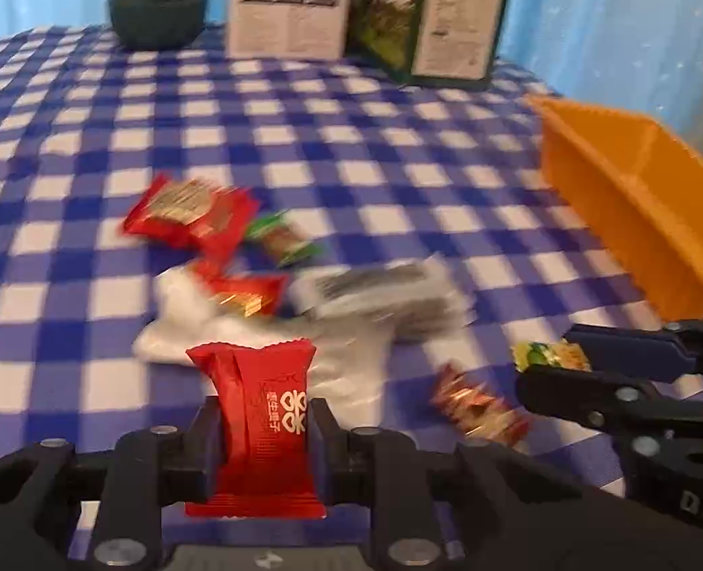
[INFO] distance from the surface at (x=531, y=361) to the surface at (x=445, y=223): 7.1 in
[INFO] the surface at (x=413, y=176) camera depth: 14.9 in
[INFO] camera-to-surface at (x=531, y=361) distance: 7.0 in
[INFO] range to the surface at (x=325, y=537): 6.9 in
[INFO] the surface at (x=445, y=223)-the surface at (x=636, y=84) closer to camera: the surface at (x=445, y=223)
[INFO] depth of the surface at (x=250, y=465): 5.3 in
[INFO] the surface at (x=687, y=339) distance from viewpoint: 6.1 in
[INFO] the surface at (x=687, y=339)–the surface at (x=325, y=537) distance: 6.1 in
